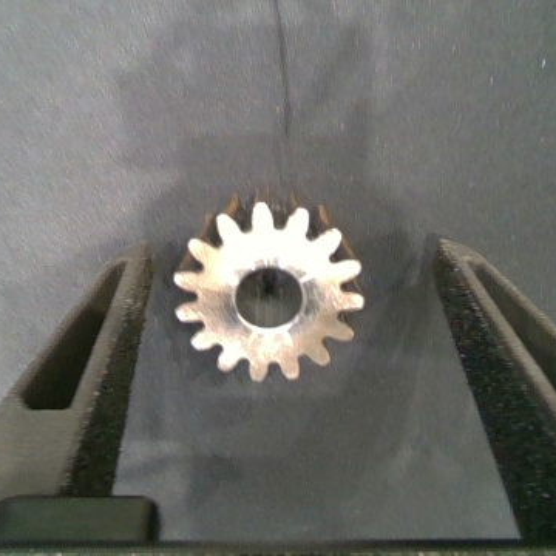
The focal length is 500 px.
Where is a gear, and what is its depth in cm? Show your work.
Pixel: (267, 249)
Edges: (265, 202), (272, 361)
Span in pixels = √((272 - 265)² + (361 - 202)²) = 159 px
True span ≈ 3.6 cm
Distance = focal length · true span / span in pixels = 500 · 3.6 / 159 = 11.3 cm
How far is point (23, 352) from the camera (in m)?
0.14
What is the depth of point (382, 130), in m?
0.12
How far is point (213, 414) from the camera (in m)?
0.15
